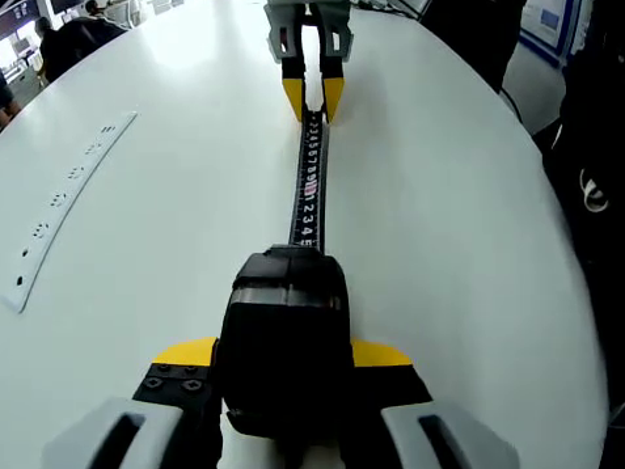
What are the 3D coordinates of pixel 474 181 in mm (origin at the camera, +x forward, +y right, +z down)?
(238, 163, -49)

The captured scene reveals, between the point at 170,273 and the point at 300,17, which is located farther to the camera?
the point at 300,17

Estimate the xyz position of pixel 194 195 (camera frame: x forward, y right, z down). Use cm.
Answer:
(21.6, -9.9, -3.2)

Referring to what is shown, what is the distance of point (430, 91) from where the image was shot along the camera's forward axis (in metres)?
0.34

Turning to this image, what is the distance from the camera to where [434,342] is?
0.16 metres

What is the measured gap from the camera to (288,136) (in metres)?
0.26

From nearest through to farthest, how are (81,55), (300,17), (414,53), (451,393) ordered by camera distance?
1. (451,393)
2. (300,17)
3. (414,53)
4. (81,55)

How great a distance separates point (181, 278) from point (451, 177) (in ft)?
0.81

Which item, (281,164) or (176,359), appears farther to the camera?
(281,164)

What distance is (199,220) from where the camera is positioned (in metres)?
0.20

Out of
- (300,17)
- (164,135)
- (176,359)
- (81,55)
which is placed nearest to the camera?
(176,359)

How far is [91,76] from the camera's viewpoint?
0.44m

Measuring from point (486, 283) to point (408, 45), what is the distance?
548 mm

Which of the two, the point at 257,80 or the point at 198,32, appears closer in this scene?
the point at 257,80

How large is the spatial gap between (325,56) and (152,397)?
0.940 ft

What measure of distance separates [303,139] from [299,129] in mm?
29

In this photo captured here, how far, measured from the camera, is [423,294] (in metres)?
0.17

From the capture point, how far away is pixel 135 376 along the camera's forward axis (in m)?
0.13

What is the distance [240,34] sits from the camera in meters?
0.50

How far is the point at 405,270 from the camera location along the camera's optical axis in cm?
18.5

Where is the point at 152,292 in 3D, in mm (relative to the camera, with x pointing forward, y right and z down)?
(167, -110, 43)

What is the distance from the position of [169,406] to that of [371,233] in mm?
171

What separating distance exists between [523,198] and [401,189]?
14.8 cm
